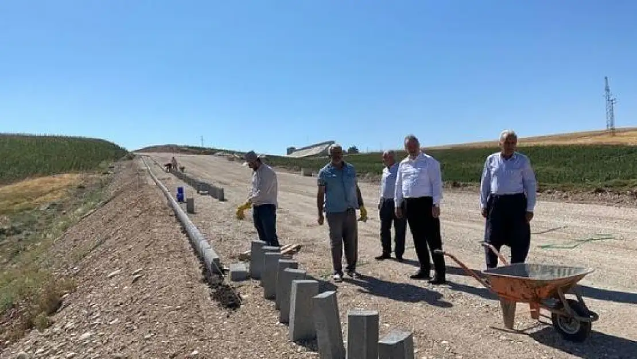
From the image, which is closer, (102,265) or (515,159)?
(515,159)

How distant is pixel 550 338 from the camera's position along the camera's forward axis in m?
5.21

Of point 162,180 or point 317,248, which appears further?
point 162,180

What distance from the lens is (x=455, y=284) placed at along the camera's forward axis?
7.56m

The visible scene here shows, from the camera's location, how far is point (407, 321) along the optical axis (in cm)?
597

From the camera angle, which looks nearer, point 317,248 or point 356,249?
point 356,249

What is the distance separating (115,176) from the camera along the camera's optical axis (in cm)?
4478

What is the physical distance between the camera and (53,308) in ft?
34.5

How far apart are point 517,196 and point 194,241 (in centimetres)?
639

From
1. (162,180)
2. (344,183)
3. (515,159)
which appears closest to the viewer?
(515,159)

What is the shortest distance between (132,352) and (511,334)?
411 cm

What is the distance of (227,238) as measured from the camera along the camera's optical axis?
488 inches

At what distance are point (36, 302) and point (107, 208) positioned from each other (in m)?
13.6

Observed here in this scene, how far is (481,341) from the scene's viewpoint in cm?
524

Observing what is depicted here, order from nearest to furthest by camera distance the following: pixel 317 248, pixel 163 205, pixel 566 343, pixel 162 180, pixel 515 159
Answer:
pixel 566 343
pixel 515 159
pixel 317 248
pixel 163 205
pixel 162 180

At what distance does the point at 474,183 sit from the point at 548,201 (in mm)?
7396

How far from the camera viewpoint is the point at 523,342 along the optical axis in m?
5.15

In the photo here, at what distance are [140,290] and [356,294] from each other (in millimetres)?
3878

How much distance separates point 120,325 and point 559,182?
20799 mm

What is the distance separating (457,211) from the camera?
56.7 ft

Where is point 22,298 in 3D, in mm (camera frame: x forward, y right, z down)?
(12344, -6366, 2569)

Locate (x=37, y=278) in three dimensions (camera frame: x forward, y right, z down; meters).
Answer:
(14.16, -6.95, 2.45)

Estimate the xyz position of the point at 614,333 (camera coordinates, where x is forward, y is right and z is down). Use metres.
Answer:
(5.31, 2.74, 1.42)
